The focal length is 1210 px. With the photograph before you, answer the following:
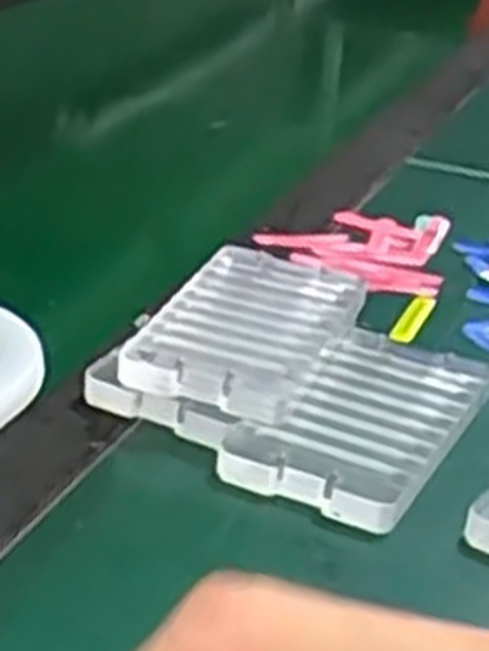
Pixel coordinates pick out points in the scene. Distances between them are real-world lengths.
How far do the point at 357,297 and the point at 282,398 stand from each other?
0.092 metres

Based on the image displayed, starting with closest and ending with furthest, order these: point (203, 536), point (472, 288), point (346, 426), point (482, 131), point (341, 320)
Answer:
point (203, 536)
point (346, 426)
point (341, 320)
point (472, 288)
point (482, 131)

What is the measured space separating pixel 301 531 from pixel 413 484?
0.141 feet

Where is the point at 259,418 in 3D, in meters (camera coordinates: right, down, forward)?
(0.005, 0.034, 0.439)

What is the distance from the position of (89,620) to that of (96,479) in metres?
0.074

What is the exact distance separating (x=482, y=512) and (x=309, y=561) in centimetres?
6.0

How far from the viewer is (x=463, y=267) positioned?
0.593 metres

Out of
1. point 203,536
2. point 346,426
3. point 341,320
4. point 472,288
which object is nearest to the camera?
point 203,536

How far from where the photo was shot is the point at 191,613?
0.618ft

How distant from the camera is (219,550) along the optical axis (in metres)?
0.397

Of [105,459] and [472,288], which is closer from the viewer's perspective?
[105,459]

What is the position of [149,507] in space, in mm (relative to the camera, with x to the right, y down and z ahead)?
(-33, 63, 416)

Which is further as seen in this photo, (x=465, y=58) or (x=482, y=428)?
(x=465, y=58)

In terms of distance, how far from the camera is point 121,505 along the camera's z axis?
0.416m

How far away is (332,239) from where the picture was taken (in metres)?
0.617

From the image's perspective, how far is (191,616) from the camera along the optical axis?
188 millimetres

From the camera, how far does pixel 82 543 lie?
39.2 centimetres

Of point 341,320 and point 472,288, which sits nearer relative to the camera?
point 341,320

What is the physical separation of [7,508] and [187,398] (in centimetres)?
8.3

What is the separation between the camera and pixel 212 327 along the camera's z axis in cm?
48.2

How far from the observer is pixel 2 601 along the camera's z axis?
0.364 m

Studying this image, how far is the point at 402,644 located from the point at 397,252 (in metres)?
0.440

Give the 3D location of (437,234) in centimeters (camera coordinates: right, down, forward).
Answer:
(9.7, -4.5, 63.1)
